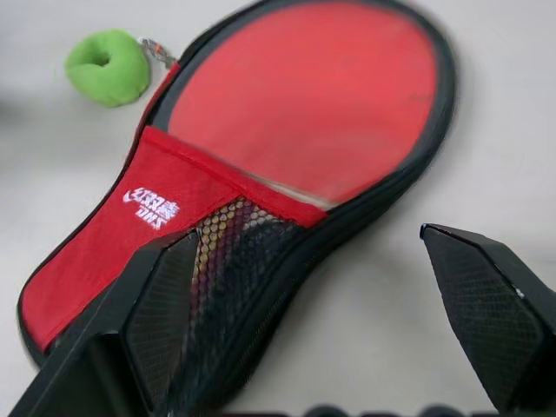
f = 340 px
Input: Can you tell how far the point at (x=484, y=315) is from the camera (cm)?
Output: ~7.3 cm
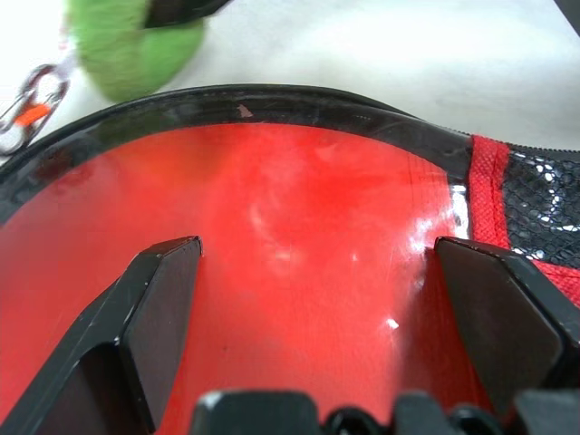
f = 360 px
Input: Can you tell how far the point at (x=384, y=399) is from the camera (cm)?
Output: ~8.7 cm
